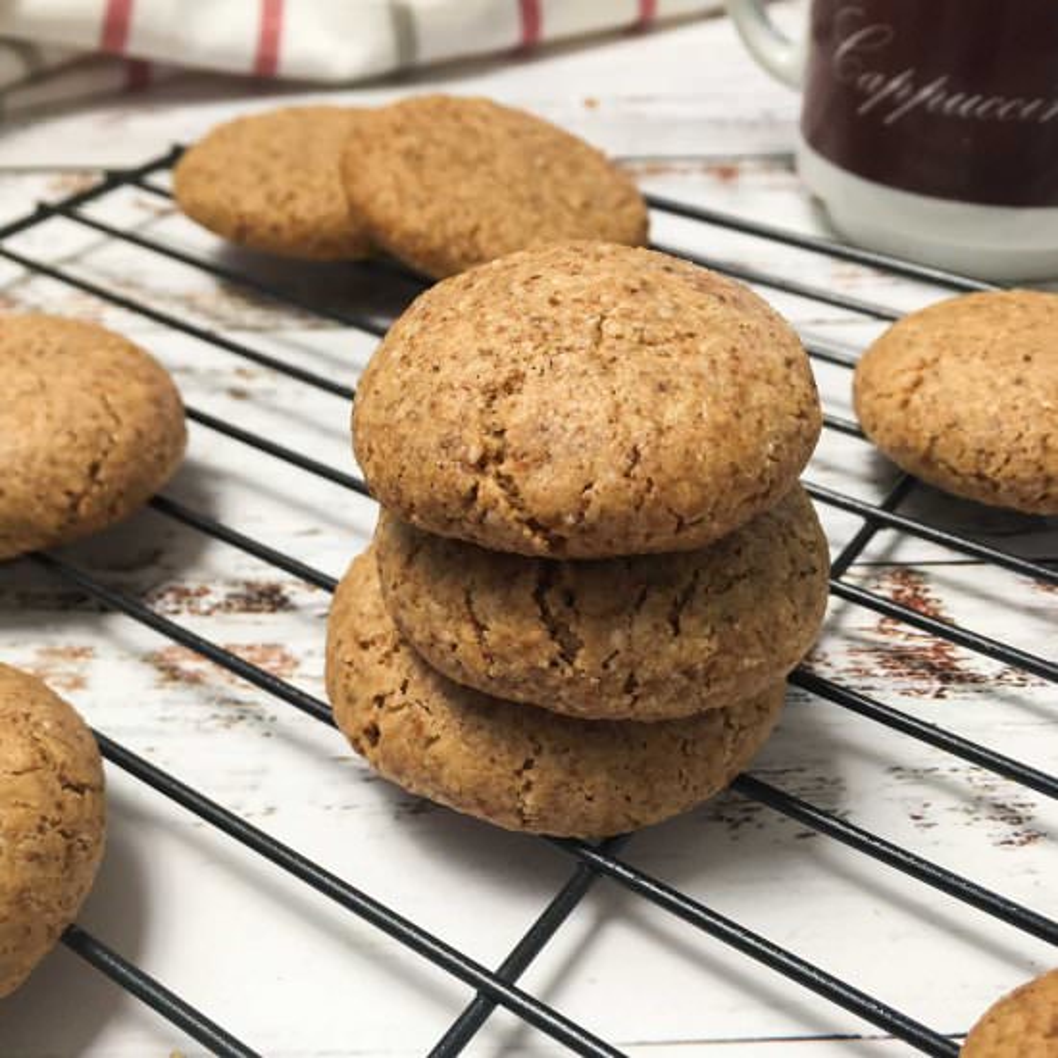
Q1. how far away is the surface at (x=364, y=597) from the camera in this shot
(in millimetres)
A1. 345 millimeters

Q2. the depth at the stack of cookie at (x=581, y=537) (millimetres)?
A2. 290 millimeters

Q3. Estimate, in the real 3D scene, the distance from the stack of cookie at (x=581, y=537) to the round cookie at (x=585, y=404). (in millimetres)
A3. 18 millimeters

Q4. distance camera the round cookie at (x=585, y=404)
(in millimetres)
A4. 293 millimeters

